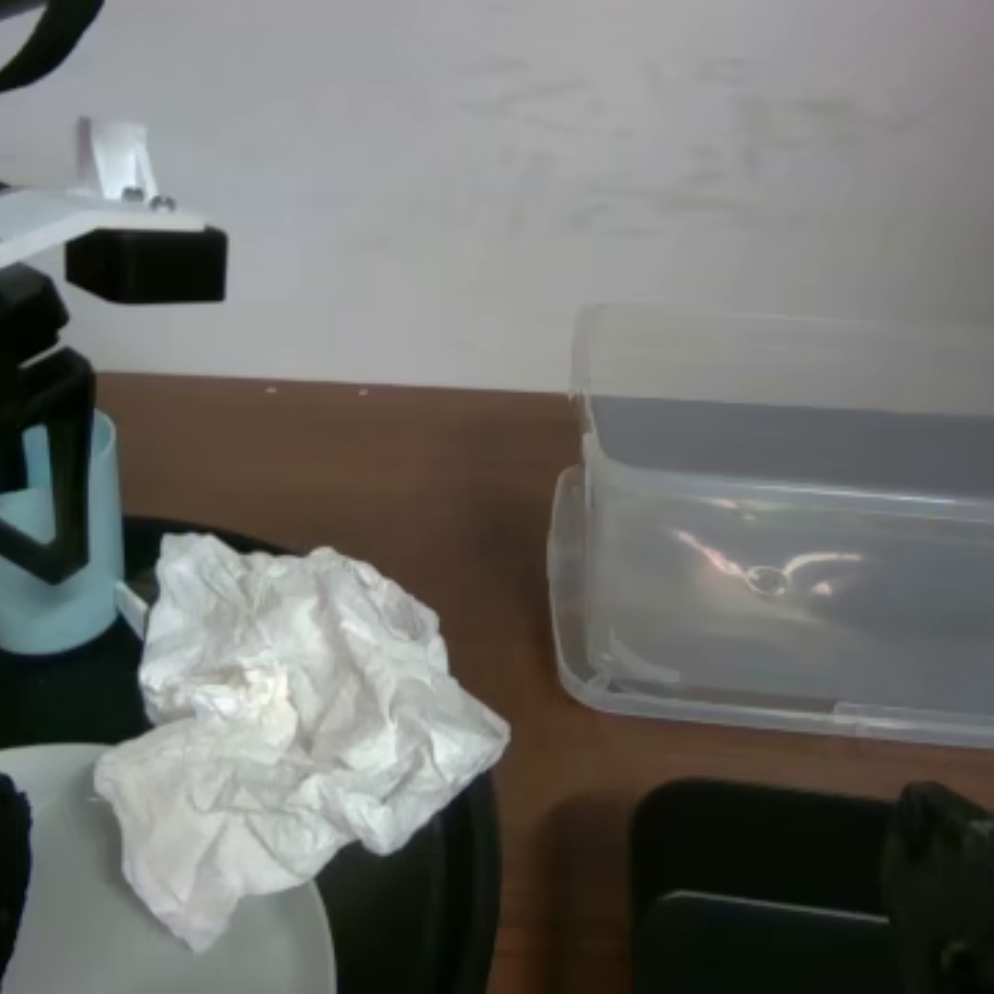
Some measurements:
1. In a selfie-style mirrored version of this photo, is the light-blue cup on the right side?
yes
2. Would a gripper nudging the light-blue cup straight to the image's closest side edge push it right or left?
left
